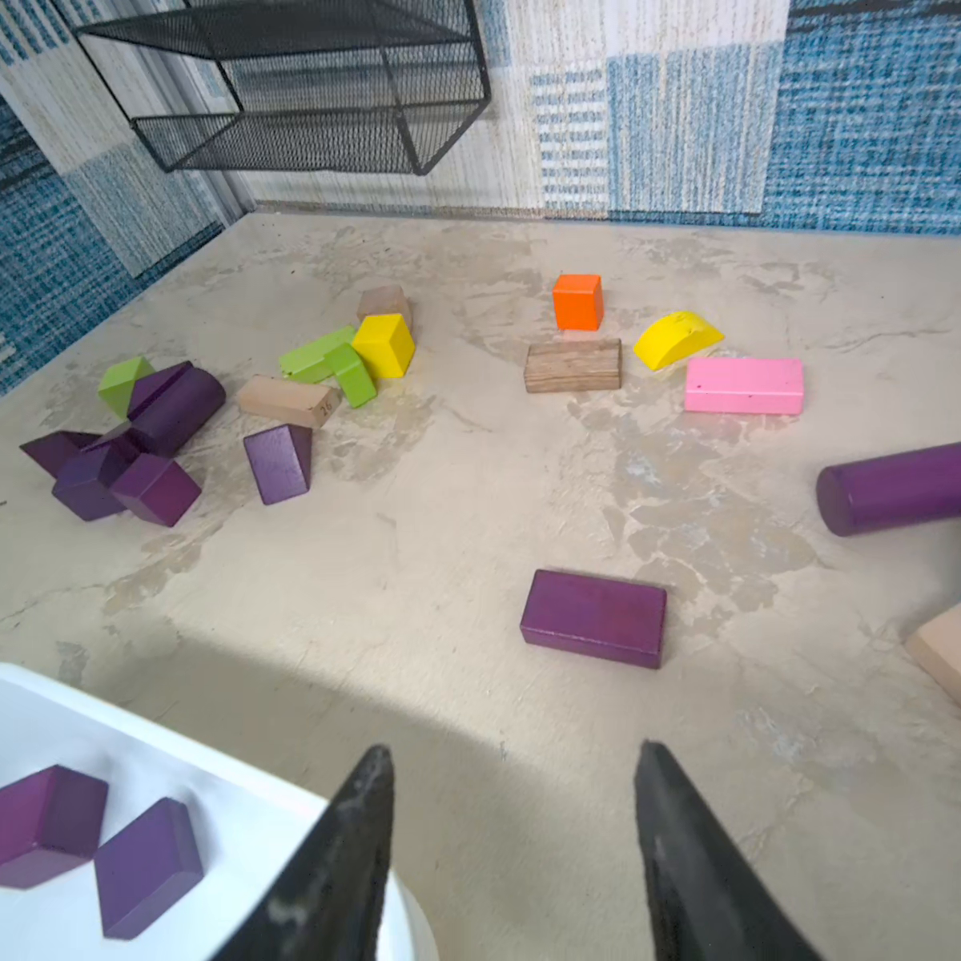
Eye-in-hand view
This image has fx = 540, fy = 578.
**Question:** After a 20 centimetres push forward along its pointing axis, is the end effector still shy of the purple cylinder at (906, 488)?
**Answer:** No.

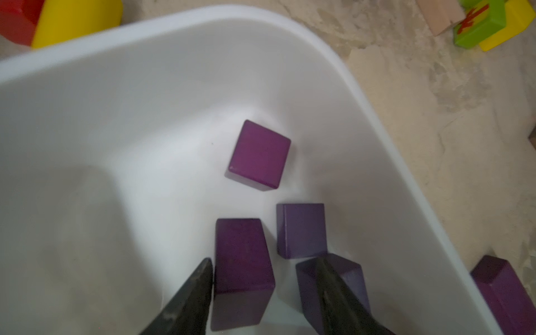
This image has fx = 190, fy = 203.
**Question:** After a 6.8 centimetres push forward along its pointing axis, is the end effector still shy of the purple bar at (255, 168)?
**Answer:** No.

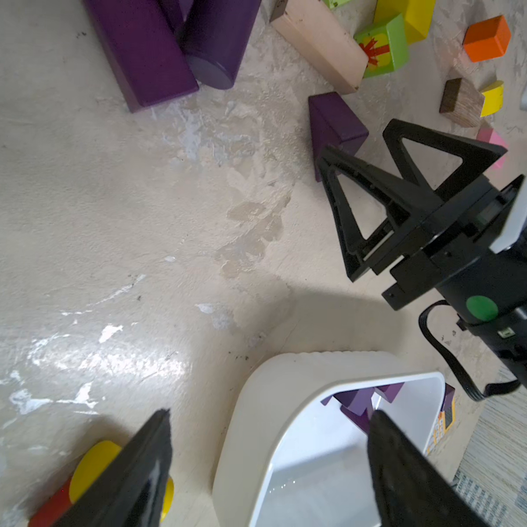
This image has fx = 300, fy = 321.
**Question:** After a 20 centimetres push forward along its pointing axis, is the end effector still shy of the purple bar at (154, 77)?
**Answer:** No.

